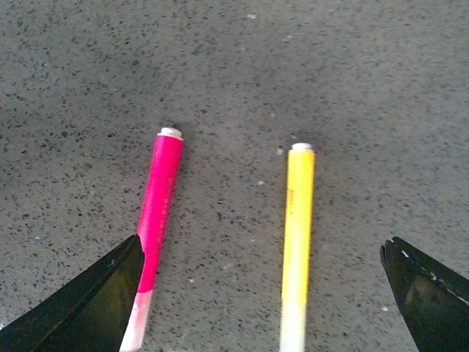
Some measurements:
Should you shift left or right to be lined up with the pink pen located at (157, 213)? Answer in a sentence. I'd say left.
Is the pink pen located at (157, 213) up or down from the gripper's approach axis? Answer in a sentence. Go down.
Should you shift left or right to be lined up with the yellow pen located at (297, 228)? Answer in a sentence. I'd say right.
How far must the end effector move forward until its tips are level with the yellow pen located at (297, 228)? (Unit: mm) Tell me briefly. Something like 63 mm.
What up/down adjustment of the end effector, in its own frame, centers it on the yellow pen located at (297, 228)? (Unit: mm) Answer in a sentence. Go 44 mm down.
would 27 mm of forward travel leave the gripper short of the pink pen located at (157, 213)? yes
